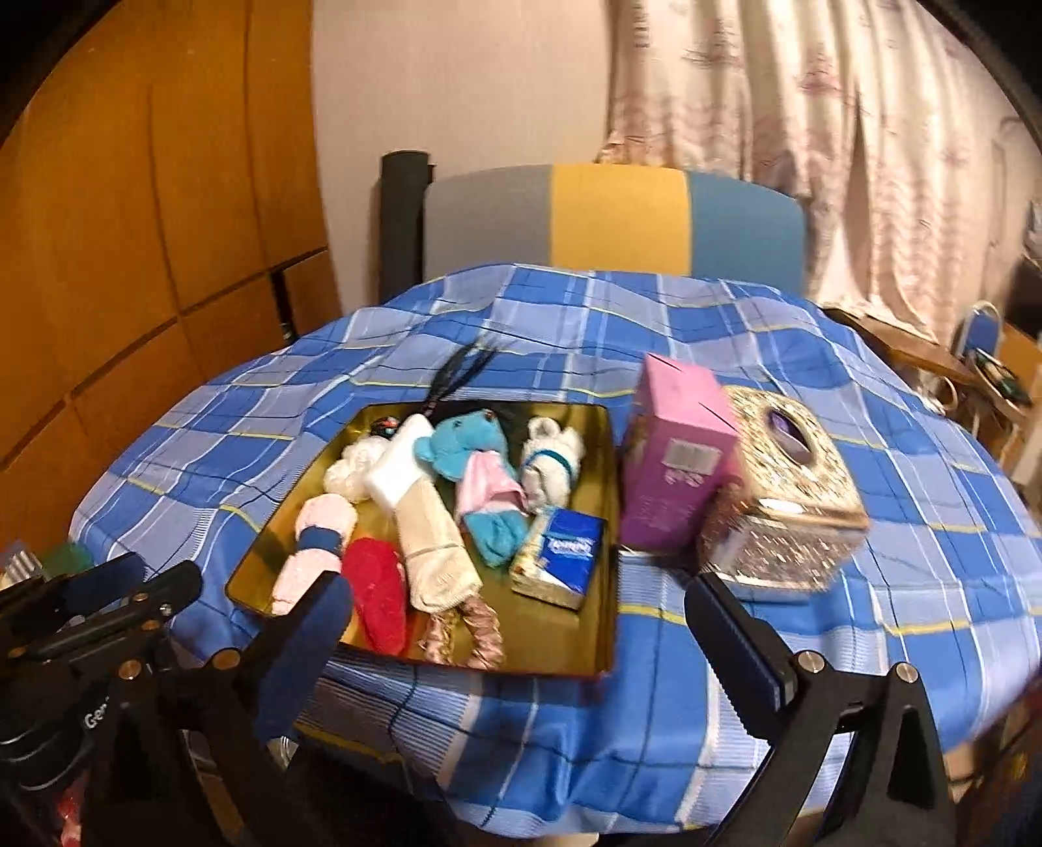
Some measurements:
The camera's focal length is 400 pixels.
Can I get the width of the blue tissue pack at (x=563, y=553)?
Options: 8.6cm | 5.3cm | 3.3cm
5.3cm
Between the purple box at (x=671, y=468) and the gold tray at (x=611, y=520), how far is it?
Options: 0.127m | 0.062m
0.062m
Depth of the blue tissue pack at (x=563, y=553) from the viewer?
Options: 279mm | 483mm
279mm
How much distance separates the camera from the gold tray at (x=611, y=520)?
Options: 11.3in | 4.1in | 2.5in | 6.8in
11.3in
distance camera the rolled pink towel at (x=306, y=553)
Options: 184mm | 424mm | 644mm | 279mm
279mm
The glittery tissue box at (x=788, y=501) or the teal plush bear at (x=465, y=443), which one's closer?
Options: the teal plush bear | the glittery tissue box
the glittery tissue box
